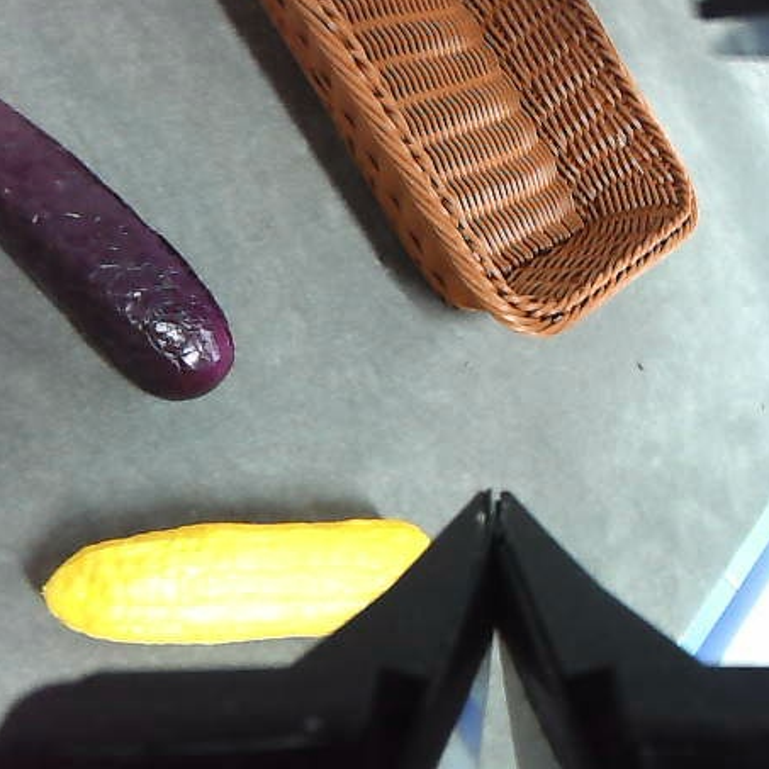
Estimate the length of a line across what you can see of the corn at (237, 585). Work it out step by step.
Physical size ≈ 3.8 cm
Edges: (235, 524), (239, 643)
Apparent size = sqrt((239 - 235)^2 + (643 - 524)^2) = 119 px
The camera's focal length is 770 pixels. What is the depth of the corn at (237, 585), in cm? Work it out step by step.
Distance = focal length * physical size / apparent size = 770 * 3.8 / 119 = 24.6 cm
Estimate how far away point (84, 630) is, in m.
0.231
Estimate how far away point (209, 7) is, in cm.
36.3
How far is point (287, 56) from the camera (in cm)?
38.0
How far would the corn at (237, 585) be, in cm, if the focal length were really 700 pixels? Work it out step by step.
Distance = focal length * physical size / apparent size = 700 * 3.8 / 119 = 22.4 cm
